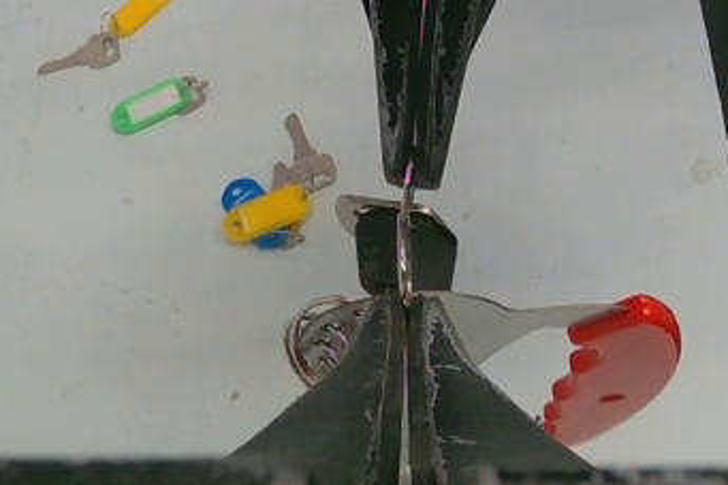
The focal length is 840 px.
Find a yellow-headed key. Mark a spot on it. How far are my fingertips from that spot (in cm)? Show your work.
Where the fingertips would meet: pixel (404, 310), depth: about 14.9 cm
Yellow-headed key: pixel (287, 206), depth: about 43.5 cm
Forward = object depth - fingertip depth = 43.5 - 14.9 = 28.6 cm
Right of the fingertips: about -6.5 cm
Down from the fingertips: about -2.0 cm
Total distance = sqrt(forward^2 + right^2 + down^2) = sqrt(28.6^2 + (-6.5)^2 + (-2.0)^2) = 29.4 cm
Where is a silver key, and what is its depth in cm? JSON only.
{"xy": [97, 54], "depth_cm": 51.5}
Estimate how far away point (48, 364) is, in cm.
42.0
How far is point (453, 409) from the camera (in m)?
0.093
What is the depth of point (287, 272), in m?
0.427
